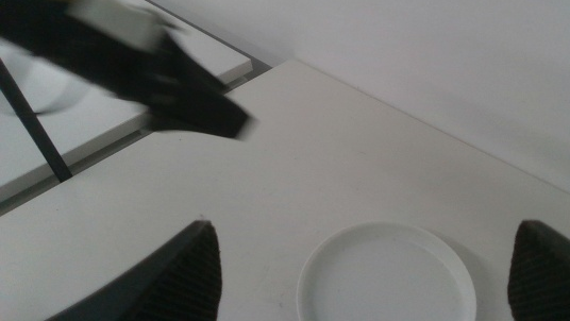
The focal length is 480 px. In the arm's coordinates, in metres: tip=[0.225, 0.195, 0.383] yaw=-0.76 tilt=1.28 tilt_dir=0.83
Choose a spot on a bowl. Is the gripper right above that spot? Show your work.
Bowl: pixel (385, 277)
Spot straight below the gripper: below the picture
Gap right in the picture ≈ 0.030 m
Gap up in the picture ≈ 0.255 m
Picture right, in the arm's axes = (cos(yaw), sin(yaw)) = (cos(-0.76), sin(-0.76)) = (0.725, -0.689)
Picture up, in the arm's axes = (-sin(yaw), cos(yaw)) = (0.689, 0.725)
Move = gap right × picture right + gap up × picture up = 0.030 × (0.725, -0.689) + 0.255 × (0.689, 0.725) = (0.197, 0.164) m
New position = tip + move = (0.225, 0.195) + (0.197, 0.164) = (0.422, 0.359) m
Distance to move = √(0.197² + 0.164²) = 0.256 m
Lined up (within 0.02 m)? 0.256 ≥ 0.02, so no
